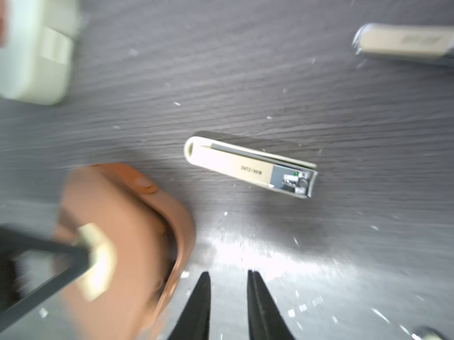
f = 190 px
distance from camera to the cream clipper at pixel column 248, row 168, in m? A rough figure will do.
Roughly 0.12 m
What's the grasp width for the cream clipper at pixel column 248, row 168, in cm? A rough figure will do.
Roughly 2 cm
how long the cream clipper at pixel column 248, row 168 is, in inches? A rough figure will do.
Roughly 4 in
